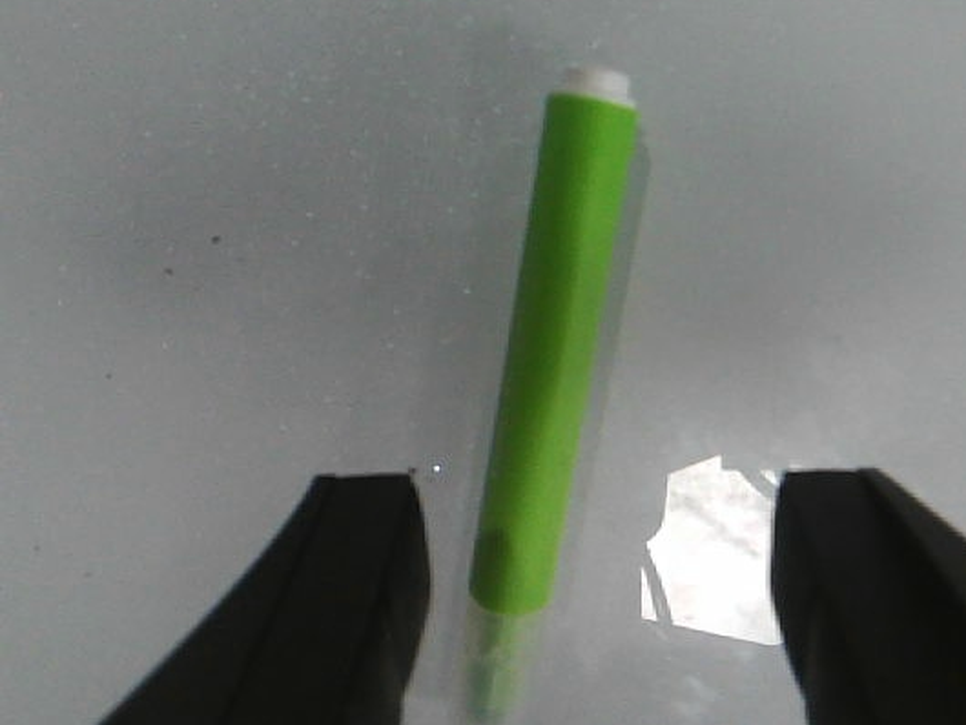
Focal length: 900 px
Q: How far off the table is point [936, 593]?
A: 82 mm.
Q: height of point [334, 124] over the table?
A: 0 mm.
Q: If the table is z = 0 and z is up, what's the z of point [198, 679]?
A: 94 mm.
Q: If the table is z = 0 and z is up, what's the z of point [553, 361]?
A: 16 mm.
